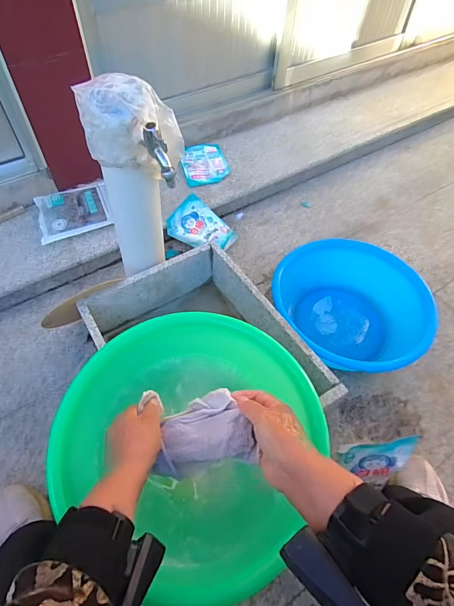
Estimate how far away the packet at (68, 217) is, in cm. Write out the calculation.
Endpoints: (38, 222), (108, 206)
Actual span: about 21.5 cm
Apparent span = sqrt((108 - 38)^2 + (222 - 206)^2) = 72 px
Focal length: about 360 px
Depth = focal length * actual span / apparent span = 360 * 21.5 / 72 = 107.5 cm
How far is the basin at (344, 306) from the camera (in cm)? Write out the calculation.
Endpoints: (273, 302), (435, 302)
Actual span: about 42.0 cm
Apparent span = 435 - 273 = 162 px
Depth = focal length * actual span / apparent span = 360 * 42.0 / 162 = 93.3 cm
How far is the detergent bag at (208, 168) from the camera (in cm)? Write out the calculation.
Endpoints: (181, 165), (229, 165)
Actual span: about 16.7 cm
Apparent span = 229 - 181 = 48 px
Depth = focal length * actual span / apparent span = 360 * 16.7 / 48 = 125.2 cm
